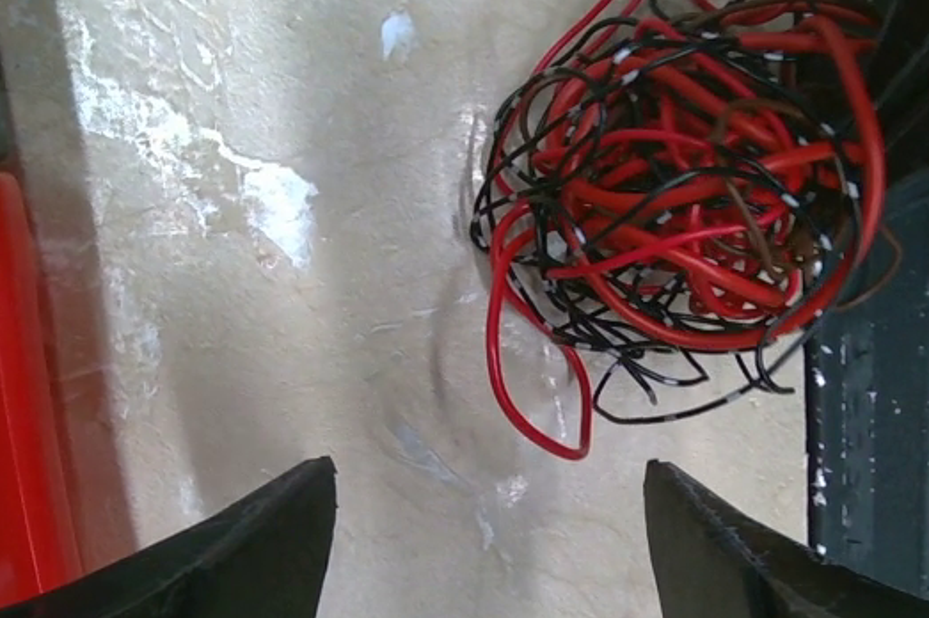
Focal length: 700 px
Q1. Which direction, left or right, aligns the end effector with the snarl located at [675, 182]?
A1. right

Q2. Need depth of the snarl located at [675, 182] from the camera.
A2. 128mm

